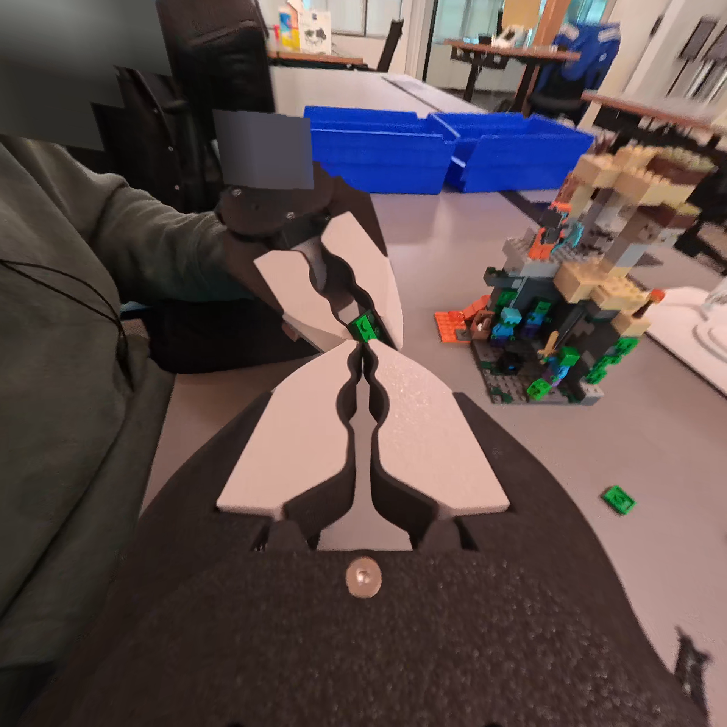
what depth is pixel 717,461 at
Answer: about 25.4 cm
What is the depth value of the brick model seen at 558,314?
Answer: about 30.4 cm
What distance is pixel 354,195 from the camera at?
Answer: about 19.3 cm
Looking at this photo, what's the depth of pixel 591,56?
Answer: about 291.3 cm
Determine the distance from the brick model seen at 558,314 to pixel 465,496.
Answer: about 30.4 cm
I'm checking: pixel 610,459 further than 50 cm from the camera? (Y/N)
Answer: N
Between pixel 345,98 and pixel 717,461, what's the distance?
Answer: about 128.5 cm
